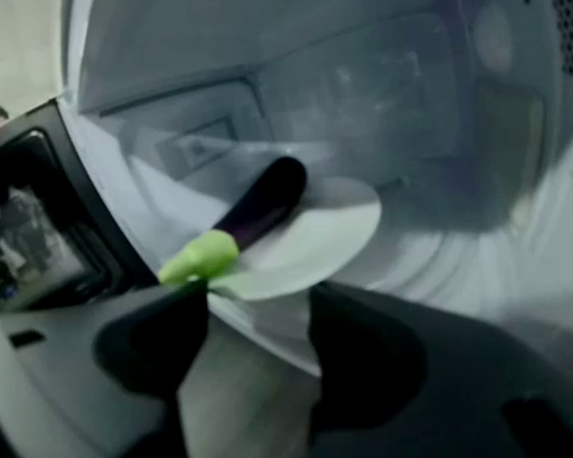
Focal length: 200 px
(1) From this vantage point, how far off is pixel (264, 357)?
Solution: approx. 0.146 m
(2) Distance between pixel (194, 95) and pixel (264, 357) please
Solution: approx. 0.280 m
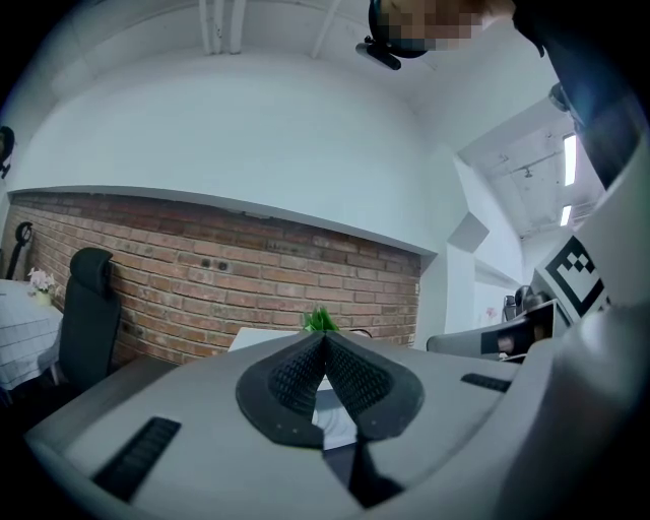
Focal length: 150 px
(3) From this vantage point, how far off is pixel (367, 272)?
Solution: approx. 0.742 m
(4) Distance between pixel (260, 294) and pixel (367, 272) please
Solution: approx. 0.499 m
